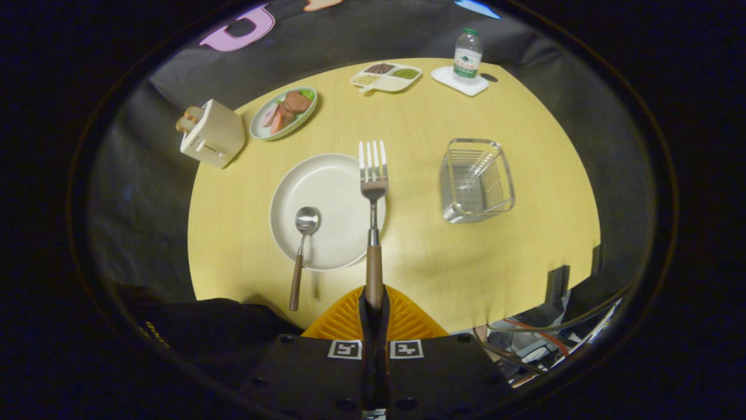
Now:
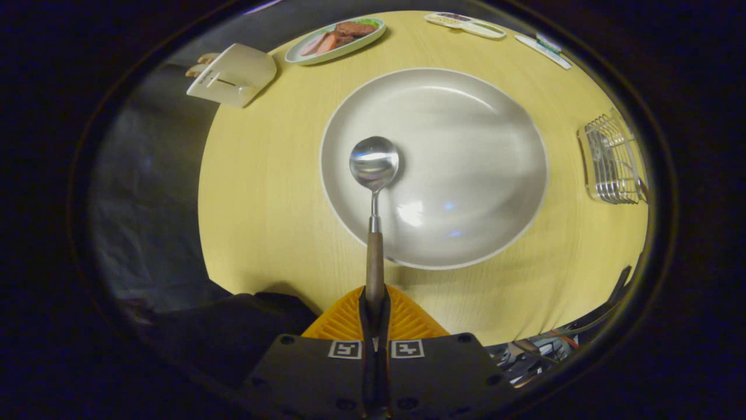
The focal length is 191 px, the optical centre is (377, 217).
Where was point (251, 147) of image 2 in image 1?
[230, 202]
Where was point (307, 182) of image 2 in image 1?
[265, 228]
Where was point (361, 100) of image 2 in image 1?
[290, 179]
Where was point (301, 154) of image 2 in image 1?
[261, 210]
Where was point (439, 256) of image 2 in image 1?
[329, 265]
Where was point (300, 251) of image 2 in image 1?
[262, 269]
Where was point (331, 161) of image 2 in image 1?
[275, 217]
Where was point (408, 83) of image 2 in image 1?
[316, 165]
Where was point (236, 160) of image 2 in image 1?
[220, 209]
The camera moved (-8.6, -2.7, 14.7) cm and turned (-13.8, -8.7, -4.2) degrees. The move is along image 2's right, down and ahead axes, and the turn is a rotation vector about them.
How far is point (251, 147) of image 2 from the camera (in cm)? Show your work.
Same point in image 1: (230, 202)
Lens distortion: too large to triangulate
Depth by eye ≈ 24.7 cm
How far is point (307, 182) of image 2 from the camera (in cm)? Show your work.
Same point in image 1: (265, 228)
Lens distortion: too large to triangulate
Depth by eye ≈ 21.1 cm
